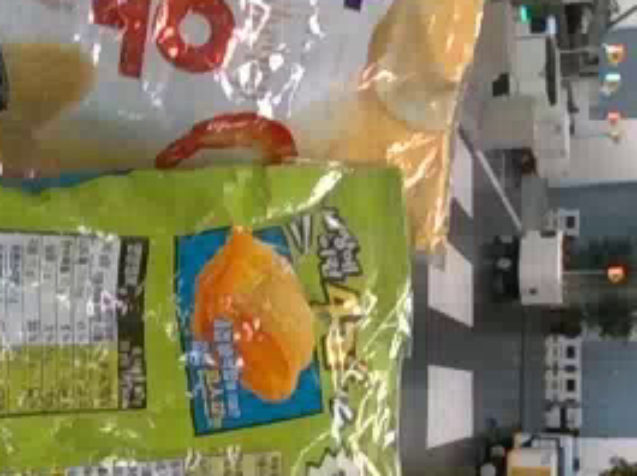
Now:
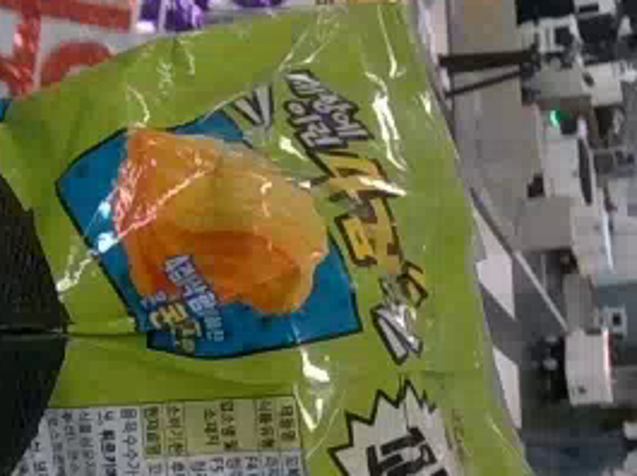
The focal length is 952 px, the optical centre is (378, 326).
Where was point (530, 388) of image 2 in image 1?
[482, 287]
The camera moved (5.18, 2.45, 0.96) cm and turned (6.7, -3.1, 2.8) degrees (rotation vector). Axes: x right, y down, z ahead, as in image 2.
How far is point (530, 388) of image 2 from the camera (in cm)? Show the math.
Same point in image 1: (482, 287)
Lens distortion: small
Without the rotation = (482, 287) rotated by (-6.7, 3.1, -2.8) degrees = (535, 392)
Shift in x = 535 − 530 = 5 px, too small to triangulate
Estimated depth ≈ 773.9 cm
